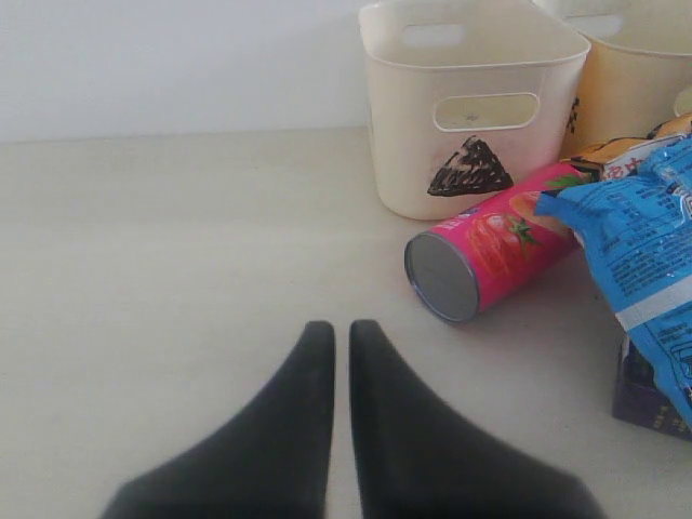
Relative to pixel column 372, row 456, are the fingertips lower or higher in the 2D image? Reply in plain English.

The fingertips are higher in the 2D image.

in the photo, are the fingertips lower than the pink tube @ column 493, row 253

Yes.

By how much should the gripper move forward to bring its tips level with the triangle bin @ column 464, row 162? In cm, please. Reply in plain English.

For the fingertips to be even with the triangle bin @ column 464, row 162, the arm must advance 33.8 centimeters.

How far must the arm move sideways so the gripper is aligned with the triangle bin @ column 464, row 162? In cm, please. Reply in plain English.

Laterally, the triangle bin @ column 464, row 162 lies away from the gripper tips by 9.9 centimeters right.

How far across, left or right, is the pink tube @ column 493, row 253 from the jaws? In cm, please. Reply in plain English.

The horizontal offset in the image from the tool tip to the pink tube @ column 493, row 253 is 9.6 centimeters right.

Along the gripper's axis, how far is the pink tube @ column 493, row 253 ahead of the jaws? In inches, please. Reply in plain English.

Looking down the gripper's axis, the fingertips are behind the pink tube @ column 493, row 253 by 8.7 inches.

